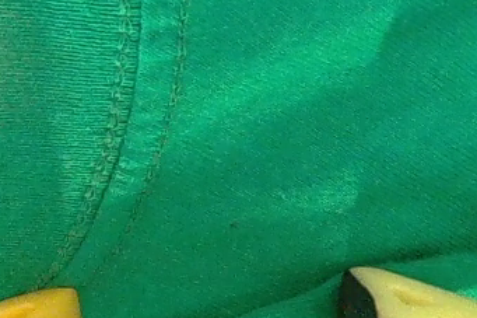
Input: Which ways, and how much each, should the gripper shift so its fingertips land on the stitched hem at (127, 39)? Answer in a sentence.
Output: Move 0.012 metres to the left, 0.044 metres up and 0.008 metres forward.
